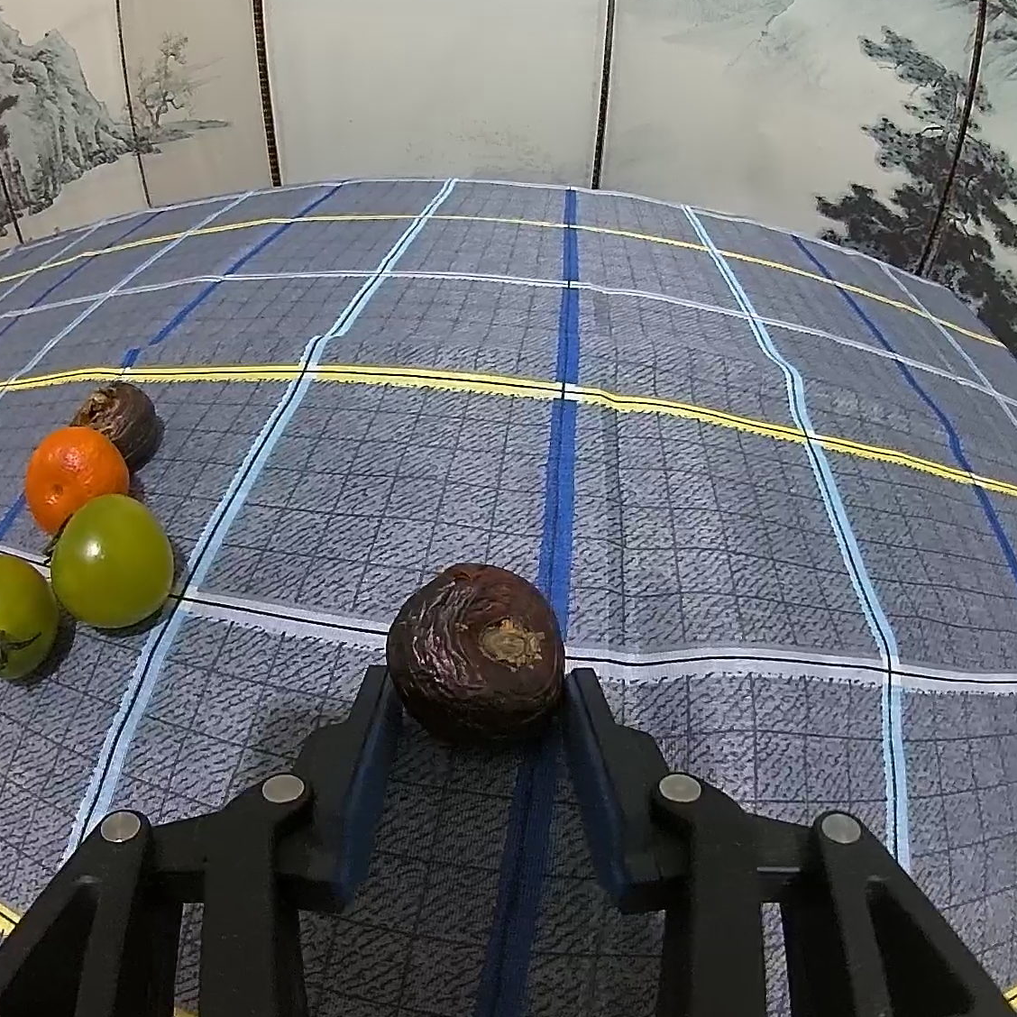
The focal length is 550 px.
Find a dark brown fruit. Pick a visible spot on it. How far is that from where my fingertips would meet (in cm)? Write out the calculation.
Where the fingertips would meet: at (484, 693), depth: about 12.9 cm
Dark brown fruit: at (471, 652), depth: about 10.5 cm
Ahead = object depth - fingertip depth = 10.5 - 12.9 = -2.4 cm
Right of the fingertips: about -0.3 cm
Down from the fingertips: about -1.5 cm
Distance = sqrt(ahead^2 + right^2 + down^2) = sqrt((-2.4)^2 + (-0.3)^2 + (-1.5)^2) = 2.8 cm
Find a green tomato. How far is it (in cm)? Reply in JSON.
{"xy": [111, 554], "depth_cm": 11.8}
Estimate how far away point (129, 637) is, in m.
0.13
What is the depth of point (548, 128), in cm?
60.9
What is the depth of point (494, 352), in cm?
22.1
